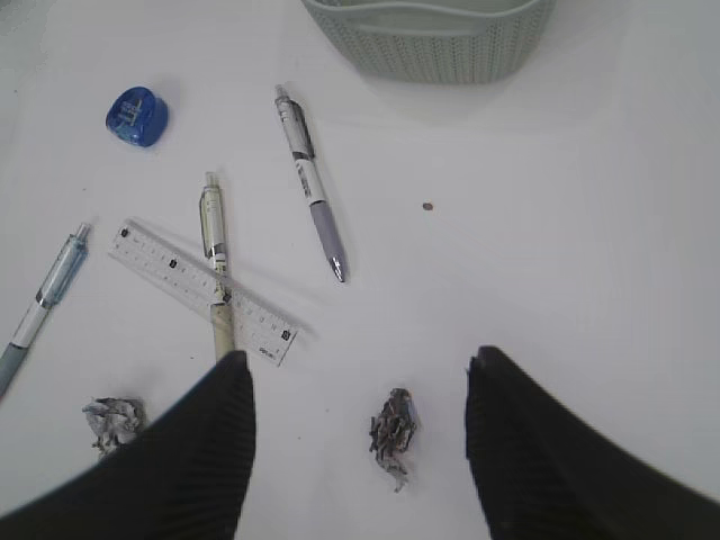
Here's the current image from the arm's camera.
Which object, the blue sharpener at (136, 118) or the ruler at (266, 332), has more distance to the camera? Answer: blue sharpener
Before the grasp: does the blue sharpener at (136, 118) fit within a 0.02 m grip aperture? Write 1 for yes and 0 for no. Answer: 0
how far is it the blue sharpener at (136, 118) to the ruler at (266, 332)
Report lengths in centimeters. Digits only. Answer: 18.5
